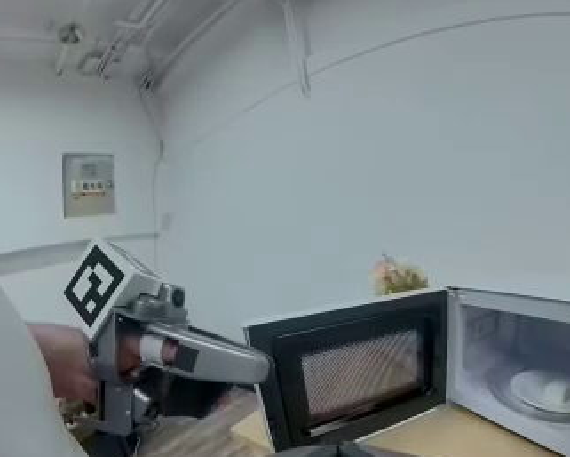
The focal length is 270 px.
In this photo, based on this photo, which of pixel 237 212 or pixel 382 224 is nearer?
pixel 382 224

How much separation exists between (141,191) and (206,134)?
97.2 cm

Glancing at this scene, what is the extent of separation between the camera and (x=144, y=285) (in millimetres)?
215

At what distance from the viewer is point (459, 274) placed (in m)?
0.964

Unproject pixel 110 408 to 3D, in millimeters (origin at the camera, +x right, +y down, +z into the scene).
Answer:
(-157, 138, 183)

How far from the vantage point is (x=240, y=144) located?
6.435ft

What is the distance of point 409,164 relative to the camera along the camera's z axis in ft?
3.800

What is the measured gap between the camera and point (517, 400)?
0.896 ft

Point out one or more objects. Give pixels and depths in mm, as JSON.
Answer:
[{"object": "pale plate", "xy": [553, 388], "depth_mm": 250}]

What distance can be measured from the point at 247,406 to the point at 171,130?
2584mm

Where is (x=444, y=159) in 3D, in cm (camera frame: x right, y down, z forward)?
(65.8, -33.0, 105.1)

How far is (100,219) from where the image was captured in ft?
7.897

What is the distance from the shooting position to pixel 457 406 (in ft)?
1.216

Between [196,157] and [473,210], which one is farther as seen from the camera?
[196,157]

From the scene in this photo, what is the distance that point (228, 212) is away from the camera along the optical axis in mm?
1999

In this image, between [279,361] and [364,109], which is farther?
[364,109]

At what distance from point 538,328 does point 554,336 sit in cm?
4.4

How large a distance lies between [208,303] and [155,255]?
94.3 cm
